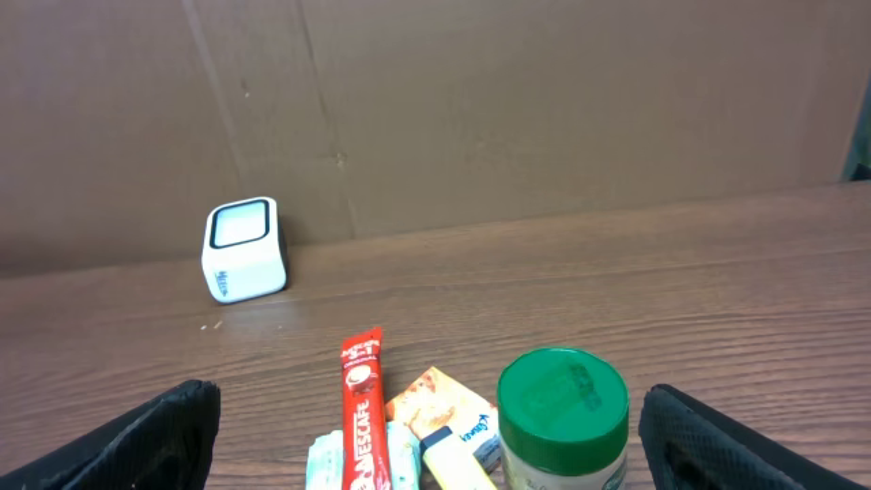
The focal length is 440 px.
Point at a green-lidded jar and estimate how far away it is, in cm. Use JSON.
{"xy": [561, 389], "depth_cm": 22.0}
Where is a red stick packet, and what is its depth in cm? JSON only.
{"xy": [368, 460], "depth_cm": 25.2}
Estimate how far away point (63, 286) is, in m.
0.657
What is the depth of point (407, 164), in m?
0.597
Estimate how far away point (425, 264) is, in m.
0.541
